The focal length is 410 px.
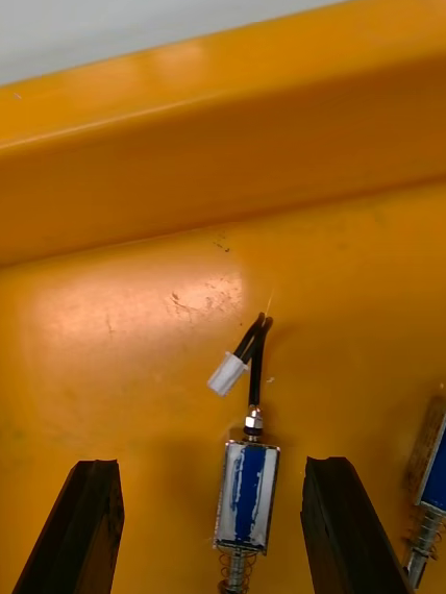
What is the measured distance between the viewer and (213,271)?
141 millimetres

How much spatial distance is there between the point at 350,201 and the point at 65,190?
90mm

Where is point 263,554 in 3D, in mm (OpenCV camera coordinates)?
(11, 72, 117)

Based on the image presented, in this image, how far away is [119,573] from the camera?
0.134 meters

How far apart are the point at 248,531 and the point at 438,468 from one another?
0.056m

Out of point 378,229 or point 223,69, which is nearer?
point 223,69

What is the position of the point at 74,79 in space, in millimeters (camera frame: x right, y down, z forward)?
(-30, -44, 79)

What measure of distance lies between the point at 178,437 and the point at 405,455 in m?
0.071

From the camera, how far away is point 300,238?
5.44 inches

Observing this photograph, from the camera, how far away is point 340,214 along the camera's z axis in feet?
0.450

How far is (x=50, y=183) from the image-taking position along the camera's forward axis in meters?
0.096

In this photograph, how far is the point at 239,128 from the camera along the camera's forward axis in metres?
0.086

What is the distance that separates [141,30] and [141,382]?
0.136 m

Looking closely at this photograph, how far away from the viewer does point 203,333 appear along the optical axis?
0.456 feet

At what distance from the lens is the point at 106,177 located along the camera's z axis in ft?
0.320

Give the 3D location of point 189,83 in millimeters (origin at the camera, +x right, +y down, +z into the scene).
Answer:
(-6, -41, 76)

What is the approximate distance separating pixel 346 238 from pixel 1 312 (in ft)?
0.413

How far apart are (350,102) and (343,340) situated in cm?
7.5

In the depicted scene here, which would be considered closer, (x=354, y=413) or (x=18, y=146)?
(x=18, y=146)

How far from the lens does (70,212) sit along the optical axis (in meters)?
0.114

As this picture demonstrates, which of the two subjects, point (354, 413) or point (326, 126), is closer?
point (326, 126)
